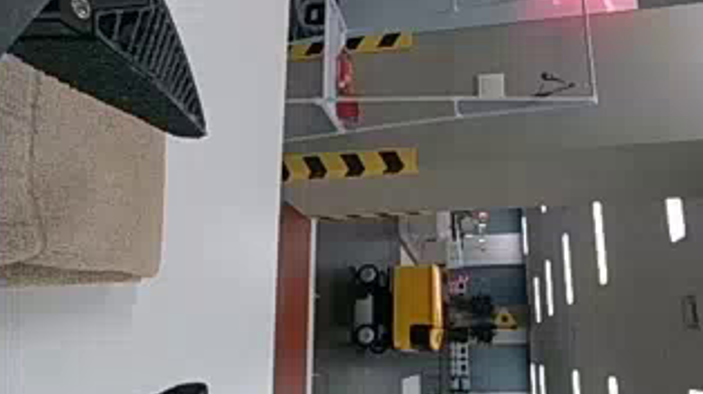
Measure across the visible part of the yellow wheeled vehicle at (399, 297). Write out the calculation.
Actual span ≈ 69.3 cm
Edge pixels: (398, 348), (400, 268)
Apparent span = √((400 - 398)² + (348 - 268)²) = 80 px
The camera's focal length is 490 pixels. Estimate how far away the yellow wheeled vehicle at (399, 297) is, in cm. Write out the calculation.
Depth = focal length · actual span / apparent span = 490 · 69.3 / 80 = 424.5 cm
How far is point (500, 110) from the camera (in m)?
2.17
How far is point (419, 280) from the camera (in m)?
4.21
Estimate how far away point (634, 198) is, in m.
2.78
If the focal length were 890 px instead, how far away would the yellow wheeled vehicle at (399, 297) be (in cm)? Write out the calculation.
Depth = focal length · actual span / apparent span = 890 · 69.3 / 80 = 771.0 cm
